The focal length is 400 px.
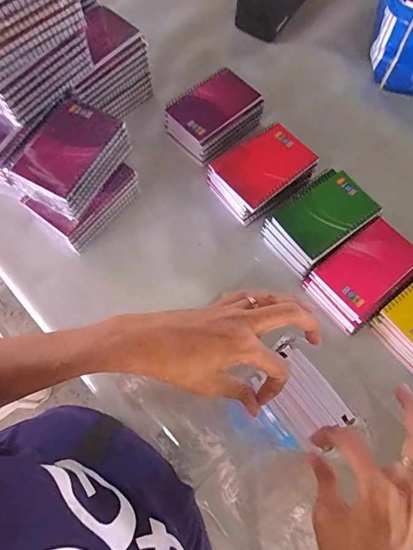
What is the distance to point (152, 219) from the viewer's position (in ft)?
1.873

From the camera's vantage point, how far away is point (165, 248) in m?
0.555

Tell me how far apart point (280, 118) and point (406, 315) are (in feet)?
1.153

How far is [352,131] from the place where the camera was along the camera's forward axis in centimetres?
63.3

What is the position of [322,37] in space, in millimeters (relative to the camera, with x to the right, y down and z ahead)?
(198, -408, 688)

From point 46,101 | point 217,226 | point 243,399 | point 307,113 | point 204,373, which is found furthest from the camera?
point 307,113

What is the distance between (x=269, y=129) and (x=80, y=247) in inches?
12.41

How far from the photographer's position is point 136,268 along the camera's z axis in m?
0.547

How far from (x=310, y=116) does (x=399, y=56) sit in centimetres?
15.4

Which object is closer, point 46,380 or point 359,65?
point 46,380

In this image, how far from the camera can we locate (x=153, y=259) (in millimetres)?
549

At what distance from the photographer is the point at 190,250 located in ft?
1.836

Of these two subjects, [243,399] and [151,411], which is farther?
[151,411]

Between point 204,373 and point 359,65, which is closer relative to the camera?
point 204,373

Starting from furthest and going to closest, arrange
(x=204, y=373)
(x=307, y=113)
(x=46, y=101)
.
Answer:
1. (x=307, y=113)
2. (x=46, y=101)
3. (x=204, y=373)

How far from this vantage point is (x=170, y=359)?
30.1 cm

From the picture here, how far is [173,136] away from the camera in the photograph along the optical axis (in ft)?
1.971

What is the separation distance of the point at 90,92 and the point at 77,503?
0.490 meters

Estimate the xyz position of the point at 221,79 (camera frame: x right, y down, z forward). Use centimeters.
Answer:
(2.3, -29.7, 61.1)

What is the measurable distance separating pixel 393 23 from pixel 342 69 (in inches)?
3.86

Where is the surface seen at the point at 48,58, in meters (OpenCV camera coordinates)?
(-0.181, -0.248, 0.460)

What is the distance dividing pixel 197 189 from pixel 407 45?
38.1 cm

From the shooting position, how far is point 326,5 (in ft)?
2.338
